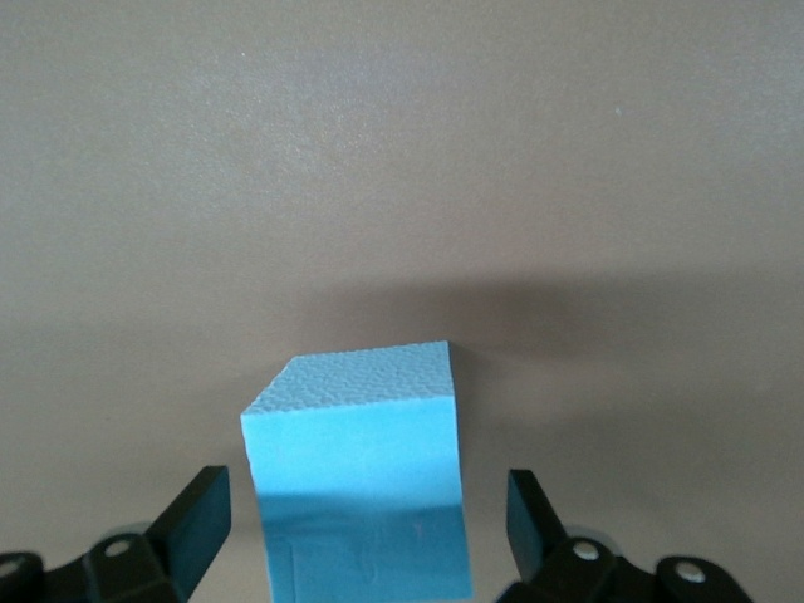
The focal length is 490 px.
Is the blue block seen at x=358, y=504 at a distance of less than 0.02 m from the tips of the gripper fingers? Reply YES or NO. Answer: NO.
